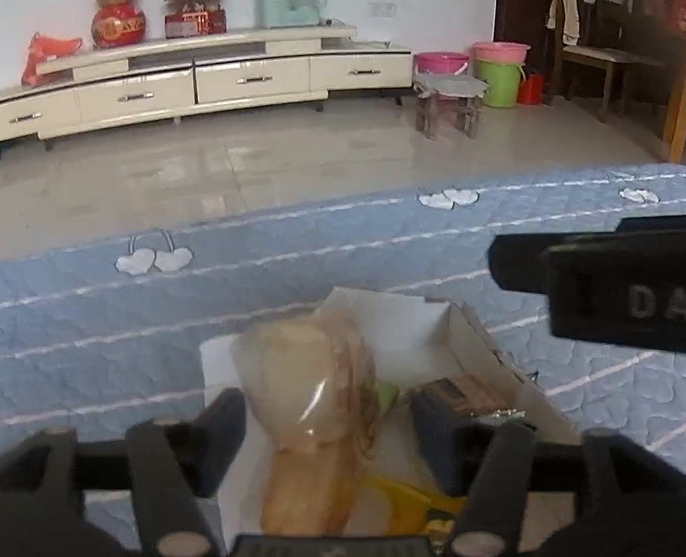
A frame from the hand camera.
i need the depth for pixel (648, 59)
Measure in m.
Approx. 2.56 m
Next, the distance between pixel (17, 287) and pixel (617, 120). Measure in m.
Approx. 3.04 m
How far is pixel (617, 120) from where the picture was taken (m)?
Approx. 2.54 m
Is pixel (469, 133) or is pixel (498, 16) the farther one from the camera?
Pixel (498, 16)
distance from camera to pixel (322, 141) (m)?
Approx. 2.02 m
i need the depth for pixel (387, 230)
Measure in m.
Approx. 0.44 m
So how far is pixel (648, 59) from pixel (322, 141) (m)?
Approx. 2.29 m
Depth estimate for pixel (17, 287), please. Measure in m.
Approx. 0.36 m
